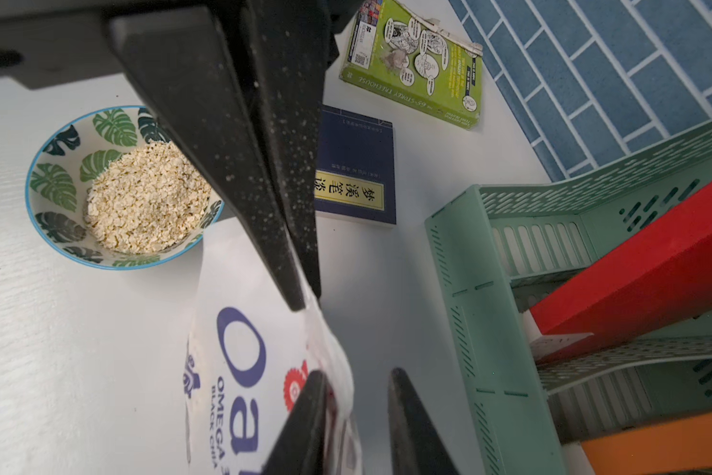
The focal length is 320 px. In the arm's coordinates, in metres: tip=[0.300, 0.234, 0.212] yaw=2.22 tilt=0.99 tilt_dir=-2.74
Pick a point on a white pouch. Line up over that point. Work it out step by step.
White pouch: pixel (241, 408)
Spot straight below the gripper: (262, 379)
Gap right in the picture ≈ -0.025 m
Gap up in the picture ≈ -0.010 m
Picture right, in the arm's axes = (cos(yaw), sin(yaw)) = (cos(2.22), sin(2.22)) = (-0.605, 0.797)
Picture up, in the arm's axes = (-sin(yaw), cos(yaw)) = (-0.797, -0.605)
Move = gap right × picture right + gap up × picture up = -0.025 × (-0.605, 0.797) + (-0.010) × (-0.797, -0.605) = (0.023, -0.014) m
New position = tip + move = (0.300, 0.234) + (0.023, -0.014) = (0.323, 0.220) m
Distance to move = √(0.023² + (-0.014)²) = 0.027 m
Lined up before moving (within 0.02 m)? 0.027 ≥ 0.02, so no
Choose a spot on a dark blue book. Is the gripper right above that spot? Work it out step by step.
Dark blue book: pixel (356, 162)
Spot straight below the gripper: (262, 379)
Gap right in the picture ≈ 0.077 m
Gap up in the picture ≈ 0.209 m
Picture right, in the arm's axes = (cos(yaw), sin(yaw)) = (cos(2.22), sin(2.22)) = (-0.605, 0.797)
Picture up, in the arm's axes = (-sin(yaw), cos(yaw)) = (-0.797, -0.605)
Move = gap right × picture right + gap up × picture up = 0.077 × (-0.605, 0.797) + 0.209 × (-0.797, -0.605) = (-0.213, -0.065) m
New position = tip + move = (0.300, 0.234) + (-0.213, -0.065) = (0.087, 0.169) m
Distance to move = √((-0.213)² + (-0.065)²) = 0.223 m
Lined up (within 0.02 m)? 0.223 ≥ 0.02, so no
